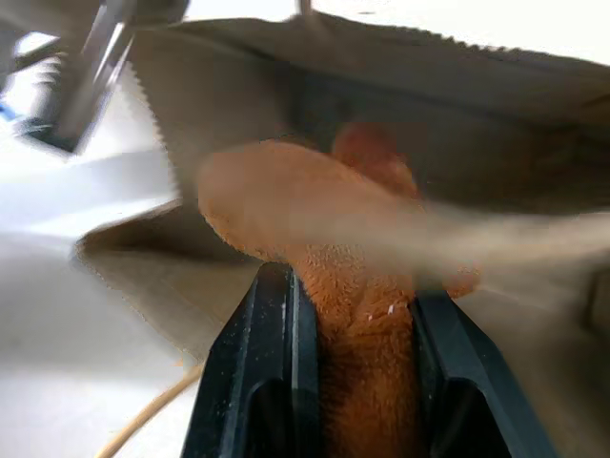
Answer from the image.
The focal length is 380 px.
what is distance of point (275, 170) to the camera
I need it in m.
about 0.091m

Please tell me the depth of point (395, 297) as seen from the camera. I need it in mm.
about 68mm

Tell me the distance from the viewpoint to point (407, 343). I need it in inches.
about 2.6in

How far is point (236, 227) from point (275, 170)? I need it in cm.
about 1.7cm

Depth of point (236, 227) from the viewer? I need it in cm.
about 8.8cm

